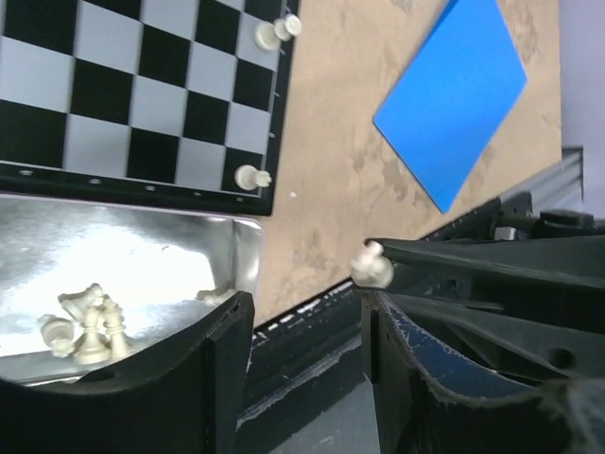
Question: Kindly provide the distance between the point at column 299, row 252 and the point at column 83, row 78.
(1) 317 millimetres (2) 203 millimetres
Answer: (2)

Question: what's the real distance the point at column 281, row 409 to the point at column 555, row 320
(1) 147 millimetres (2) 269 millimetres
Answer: (2)

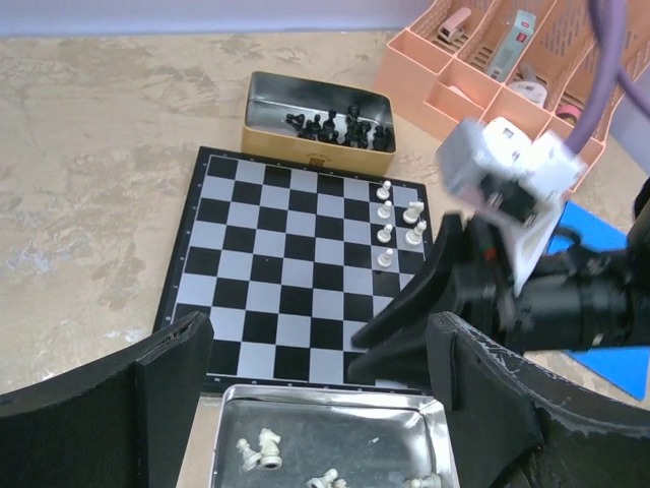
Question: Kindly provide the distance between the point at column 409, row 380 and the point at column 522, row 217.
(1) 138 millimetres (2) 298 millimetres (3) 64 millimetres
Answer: (1)

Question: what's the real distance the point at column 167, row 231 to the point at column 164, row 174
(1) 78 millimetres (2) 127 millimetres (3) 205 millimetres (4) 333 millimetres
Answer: (1)

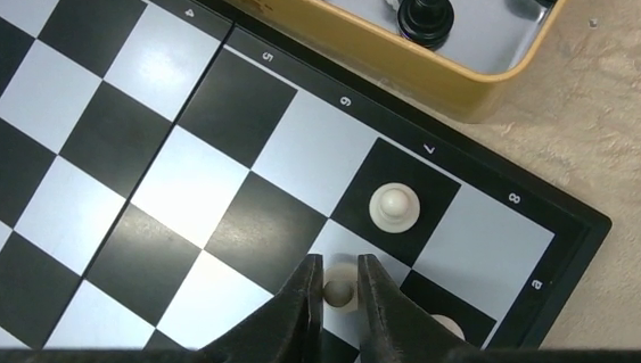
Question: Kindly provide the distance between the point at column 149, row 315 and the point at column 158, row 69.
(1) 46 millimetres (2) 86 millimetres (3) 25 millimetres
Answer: (2)

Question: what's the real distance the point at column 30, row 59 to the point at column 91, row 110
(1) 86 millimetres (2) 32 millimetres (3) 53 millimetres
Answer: (2)

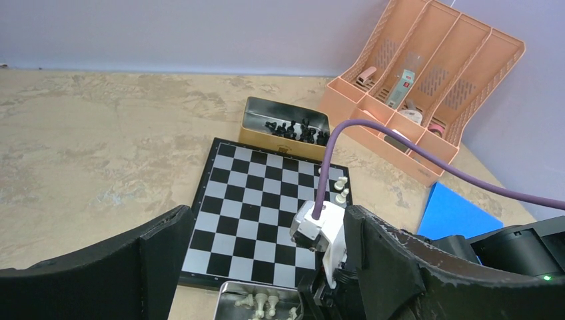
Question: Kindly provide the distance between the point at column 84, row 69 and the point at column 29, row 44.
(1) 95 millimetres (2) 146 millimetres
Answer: (1)

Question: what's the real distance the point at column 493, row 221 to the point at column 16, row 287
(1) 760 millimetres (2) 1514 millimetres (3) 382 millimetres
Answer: (1)

